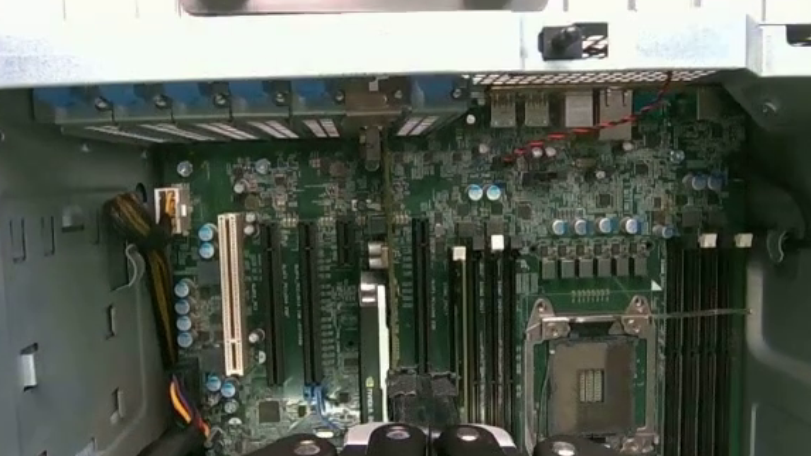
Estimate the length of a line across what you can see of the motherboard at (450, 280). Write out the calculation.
Physical size ~ 31.7 cm
Opposite edges: (176, 280), (742, 280)
Size in the image = 742 - 176 = 566 px
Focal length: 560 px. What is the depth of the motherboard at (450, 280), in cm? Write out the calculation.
Depth = focal length * physical size / size in the image = 560 * 31.7 / 566 = 31.4 cm
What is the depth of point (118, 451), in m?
0.25
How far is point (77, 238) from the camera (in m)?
0.22
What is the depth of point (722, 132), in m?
0.31
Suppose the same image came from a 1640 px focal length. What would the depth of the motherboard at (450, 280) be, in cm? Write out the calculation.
Depth = focal length * physical size / size in the image = 1640 * 31.7 / 566 = 91.9 cm
